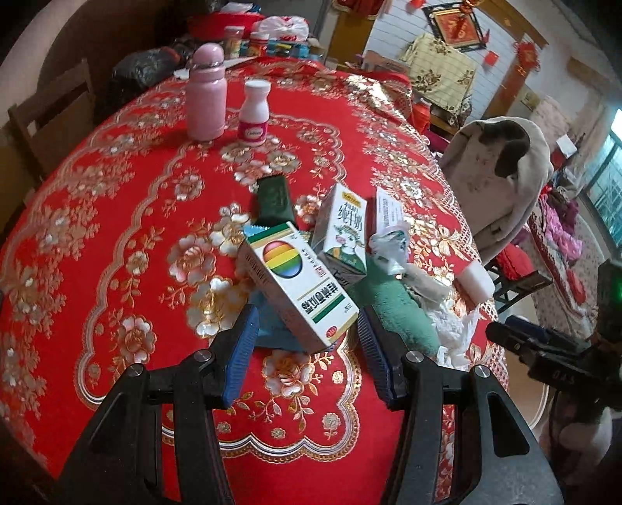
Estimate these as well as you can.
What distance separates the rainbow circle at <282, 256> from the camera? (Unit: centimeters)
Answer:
18.5 centimeters.
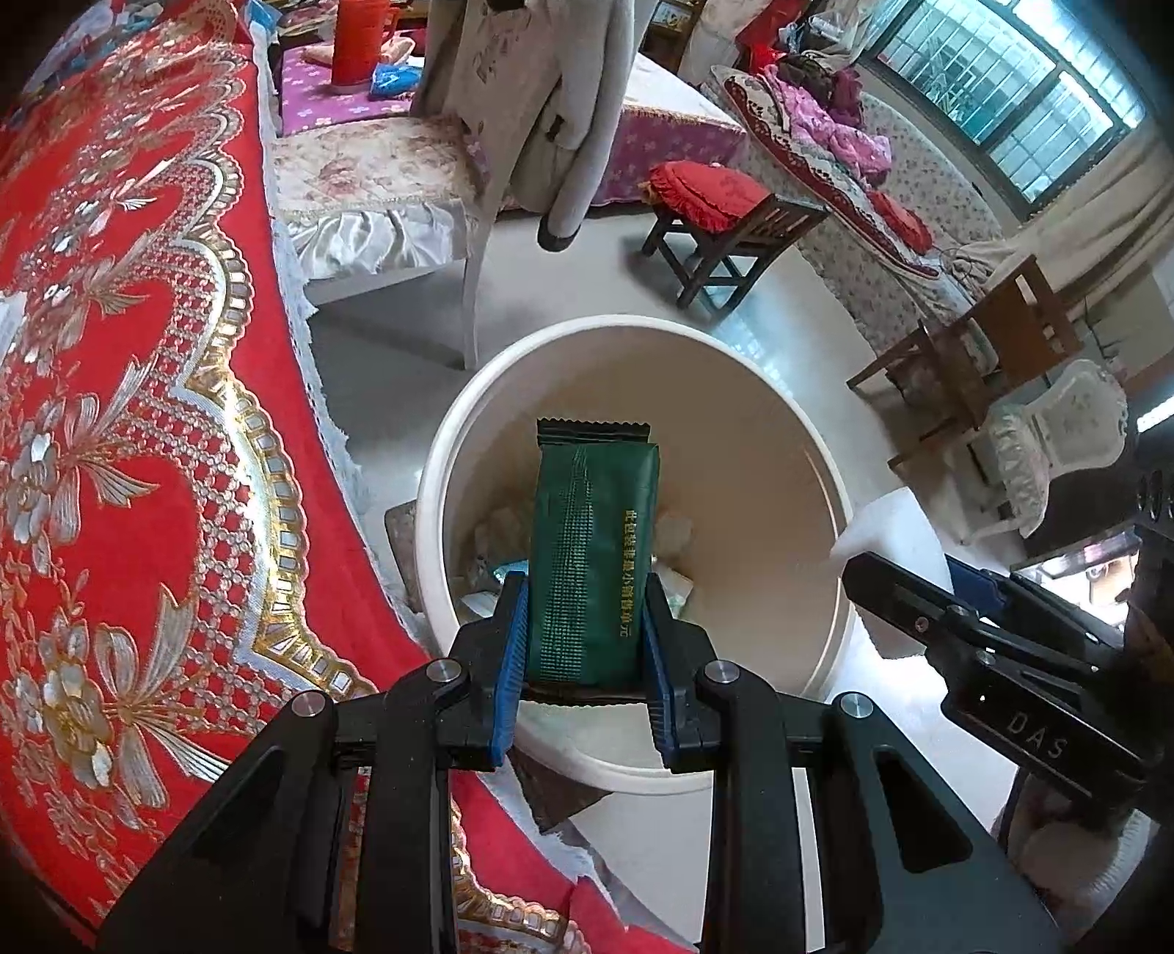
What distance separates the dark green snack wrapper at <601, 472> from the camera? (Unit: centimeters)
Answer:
11.3 centimeters.
